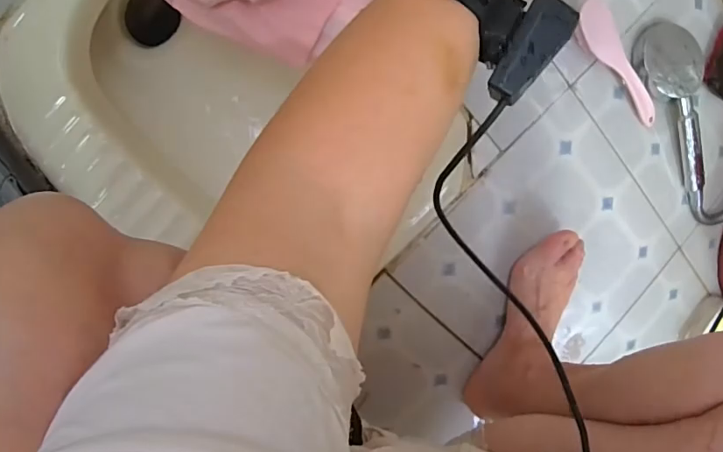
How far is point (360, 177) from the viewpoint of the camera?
0.25m

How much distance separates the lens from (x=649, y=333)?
695 mm

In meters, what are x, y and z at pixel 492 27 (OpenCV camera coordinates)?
(0.072, -0.112, 0.282)

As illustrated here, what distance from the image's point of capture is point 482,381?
596mm

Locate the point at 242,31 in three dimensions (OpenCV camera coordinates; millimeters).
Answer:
(-120, -177, 478)

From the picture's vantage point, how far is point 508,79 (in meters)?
0.29

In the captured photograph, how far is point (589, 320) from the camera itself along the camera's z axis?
0.66 m

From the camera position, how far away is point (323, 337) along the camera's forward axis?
8.06 inches

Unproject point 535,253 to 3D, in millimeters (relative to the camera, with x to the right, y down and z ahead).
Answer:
(191, 33, 575)

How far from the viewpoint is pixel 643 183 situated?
63.1 cm

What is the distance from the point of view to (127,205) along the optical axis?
20.32 inches

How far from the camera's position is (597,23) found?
54.2 cm
